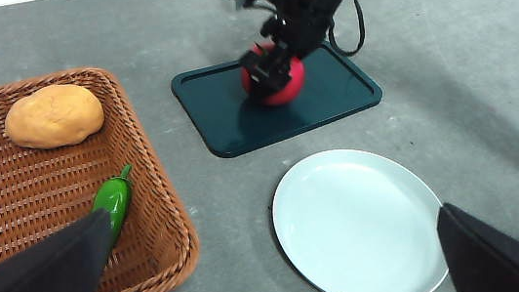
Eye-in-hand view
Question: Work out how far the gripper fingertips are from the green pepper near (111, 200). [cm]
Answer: 33.3

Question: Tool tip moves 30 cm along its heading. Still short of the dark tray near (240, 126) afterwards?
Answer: Yes.

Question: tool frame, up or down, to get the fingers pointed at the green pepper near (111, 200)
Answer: down

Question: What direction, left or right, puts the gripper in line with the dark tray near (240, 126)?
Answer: left

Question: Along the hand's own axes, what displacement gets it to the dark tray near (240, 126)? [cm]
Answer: left: 4.7, down: 14.2 and forward: 41.1

